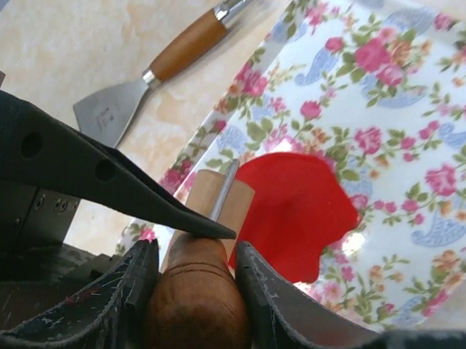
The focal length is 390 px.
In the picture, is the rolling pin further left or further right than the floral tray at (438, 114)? Left.
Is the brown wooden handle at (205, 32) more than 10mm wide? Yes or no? Yes.
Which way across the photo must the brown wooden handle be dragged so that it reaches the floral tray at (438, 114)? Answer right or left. Right.
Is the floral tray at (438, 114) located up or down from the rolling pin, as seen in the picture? Up.
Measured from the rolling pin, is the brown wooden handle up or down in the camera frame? Up.
